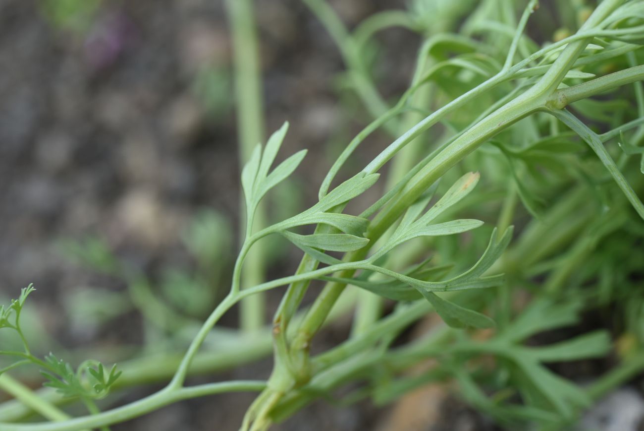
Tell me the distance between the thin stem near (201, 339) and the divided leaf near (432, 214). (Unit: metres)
0.047 meters.
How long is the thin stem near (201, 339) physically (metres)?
0.020 meters.
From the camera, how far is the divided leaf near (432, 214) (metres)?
0.154 meters.
